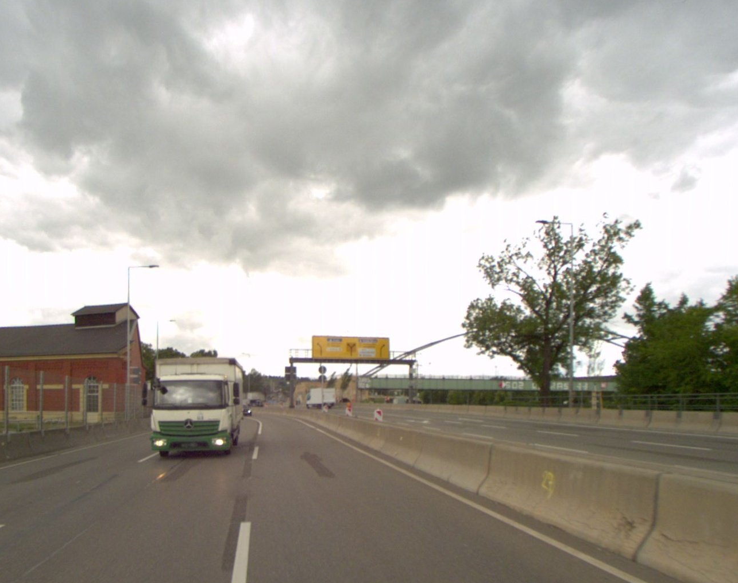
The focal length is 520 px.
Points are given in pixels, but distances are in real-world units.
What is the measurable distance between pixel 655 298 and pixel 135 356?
111 ft

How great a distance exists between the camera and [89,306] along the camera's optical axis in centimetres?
4262

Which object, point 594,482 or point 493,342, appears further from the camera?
point 493,342

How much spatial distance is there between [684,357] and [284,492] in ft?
79.1

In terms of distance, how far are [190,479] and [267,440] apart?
11.0 meters

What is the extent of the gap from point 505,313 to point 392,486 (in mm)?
46168

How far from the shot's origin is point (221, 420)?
14173 millimetres

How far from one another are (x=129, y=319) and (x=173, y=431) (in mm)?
31756

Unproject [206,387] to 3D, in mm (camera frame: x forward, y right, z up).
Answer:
(15662, -5168, -2933)

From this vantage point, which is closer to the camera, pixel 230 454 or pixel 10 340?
pixel 230 454

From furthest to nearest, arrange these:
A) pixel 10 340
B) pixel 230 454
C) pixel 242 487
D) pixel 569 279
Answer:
pixel 569 279 > pixel 10 340 > pixel 230 454 > pixel 242 487

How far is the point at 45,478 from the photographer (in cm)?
1081

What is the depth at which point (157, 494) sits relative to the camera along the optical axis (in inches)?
347

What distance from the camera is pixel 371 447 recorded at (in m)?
16.3

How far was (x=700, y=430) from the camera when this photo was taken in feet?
70.1

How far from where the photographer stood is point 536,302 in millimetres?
45704

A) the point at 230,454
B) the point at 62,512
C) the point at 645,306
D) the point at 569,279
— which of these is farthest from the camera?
the point at 569,279

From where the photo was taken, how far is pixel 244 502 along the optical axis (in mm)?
8150

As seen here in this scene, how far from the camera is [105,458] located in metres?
14.9

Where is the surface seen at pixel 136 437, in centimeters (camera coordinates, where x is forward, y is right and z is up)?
(2529, -1240, -753)

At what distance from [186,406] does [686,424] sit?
63.4 feet

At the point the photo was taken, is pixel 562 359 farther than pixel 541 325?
Yes

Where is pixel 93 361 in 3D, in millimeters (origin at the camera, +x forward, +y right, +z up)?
(33923, -19447, -4610)
